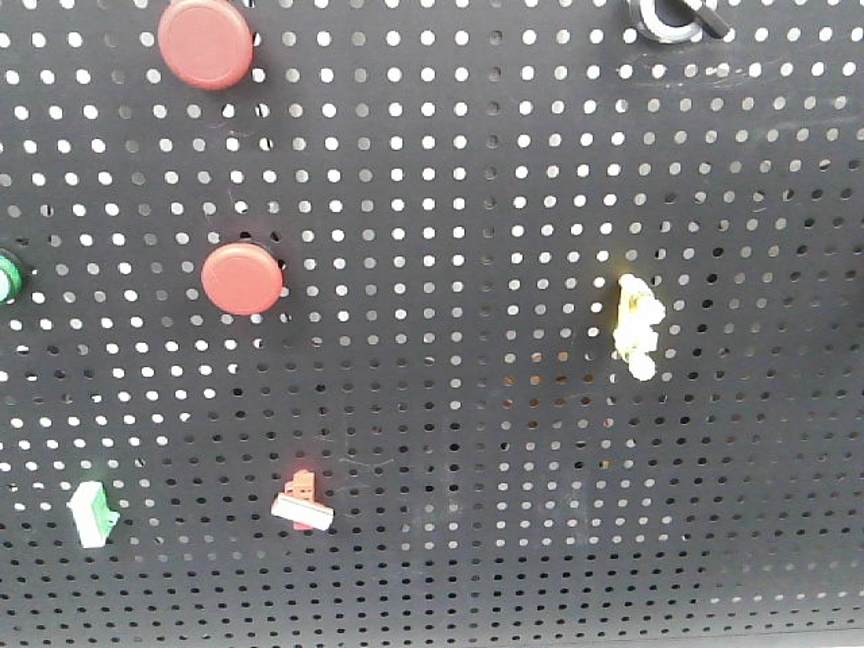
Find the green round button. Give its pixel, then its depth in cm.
(11, 273), 33.2 cm
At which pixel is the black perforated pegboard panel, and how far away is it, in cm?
(452, 200), 34.2 cm
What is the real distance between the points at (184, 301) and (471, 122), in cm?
17.9
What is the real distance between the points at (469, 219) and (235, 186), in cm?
11.9
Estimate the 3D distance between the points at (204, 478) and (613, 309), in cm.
26.7
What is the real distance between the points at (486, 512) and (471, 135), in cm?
24.3
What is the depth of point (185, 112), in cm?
31.7
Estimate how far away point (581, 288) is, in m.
0.368
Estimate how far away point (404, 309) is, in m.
0.369
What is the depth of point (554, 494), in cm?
43.3
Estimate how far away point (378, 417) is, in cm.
40.1
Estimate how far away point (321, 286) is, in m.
0.358
